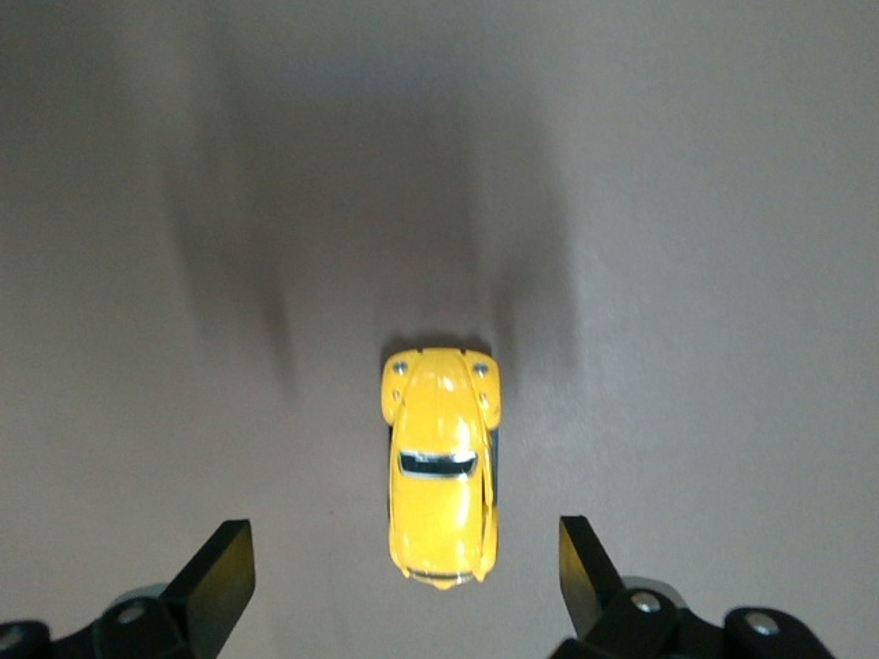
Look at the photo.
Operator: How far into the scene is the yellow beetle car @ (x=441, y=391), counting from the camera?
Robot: 191 mm.
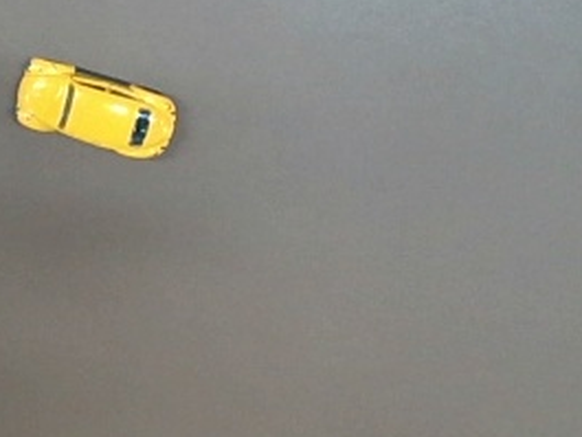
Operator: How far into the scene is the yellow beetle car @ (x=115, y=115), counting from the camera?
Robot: 540 mm.
